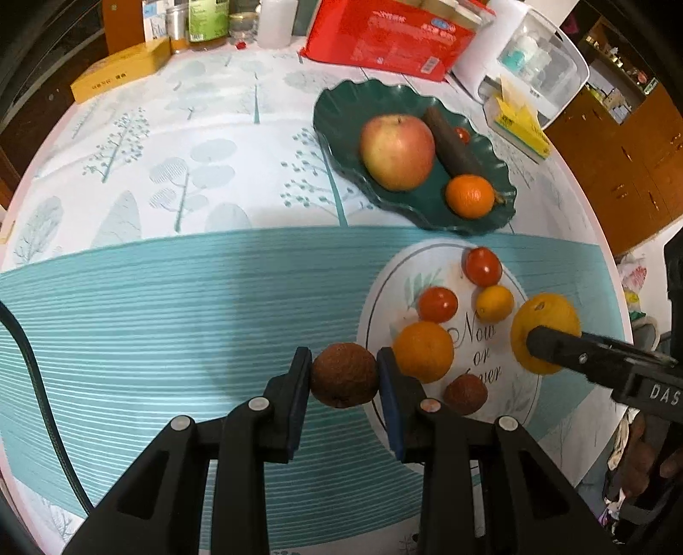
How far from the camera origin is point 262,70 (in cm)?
26.2

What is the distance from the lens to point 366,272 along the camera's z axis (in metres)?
0.188

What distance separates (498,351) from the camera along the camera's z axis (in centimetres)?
19.5

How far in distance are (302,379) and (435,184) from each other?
0.736 feet

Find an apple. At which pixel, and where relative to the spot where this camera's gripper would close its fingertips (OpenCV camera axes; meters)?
[396, 152], offset (0.042, -0.136, 0.041)

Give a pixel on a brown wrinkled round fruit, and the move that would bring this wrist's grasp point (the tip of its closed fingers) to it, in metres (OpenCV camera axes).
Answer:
[343, 375], offset (0.002, 0.000, -0.026)

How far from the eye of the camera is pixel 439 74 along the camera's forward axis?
0.351 m

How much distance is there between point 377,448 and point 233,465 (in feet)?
0.411

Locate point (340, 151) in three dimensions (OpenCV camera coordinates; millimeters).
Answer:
(0, -113, 194)

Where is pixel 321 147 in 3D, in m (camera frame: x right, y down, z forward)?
(-0.017, -0.133, 0.222)

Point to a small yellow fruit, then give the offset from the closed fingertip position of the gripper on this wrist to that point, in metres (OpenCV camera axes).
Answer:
[494, 303], offset (0.120, -0.024, 0.049)

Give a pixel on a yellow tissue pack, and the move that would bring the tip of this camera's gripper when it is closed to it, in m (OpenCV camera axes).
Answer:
[518, 124], offset (0.315, -0.325, 0.183)

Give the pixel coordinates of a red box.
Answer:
(384, 38)

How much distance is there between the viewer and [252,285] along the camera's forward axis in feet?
0.543

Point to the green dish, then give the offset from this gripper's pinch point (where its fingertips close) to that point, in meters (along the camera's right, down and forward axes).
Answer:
(341,106), offset (0.002, -0.230, 0.102)

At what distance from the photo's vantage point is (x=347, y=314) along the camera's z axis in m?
0.175

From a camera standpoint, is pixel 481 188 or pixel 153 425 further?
pixel 481 188

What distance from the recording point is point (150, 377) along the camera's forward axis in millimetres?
128

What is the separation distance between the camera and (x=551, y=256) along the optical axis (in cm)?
26.6

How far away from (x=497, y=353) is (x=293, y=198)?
215 millimetres

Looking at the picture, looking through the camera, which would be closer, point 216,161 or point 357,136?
point 216,161

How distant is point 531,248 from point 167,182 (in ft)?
1.278

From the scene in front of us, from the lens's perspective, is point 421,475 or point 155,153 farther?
point 155,153
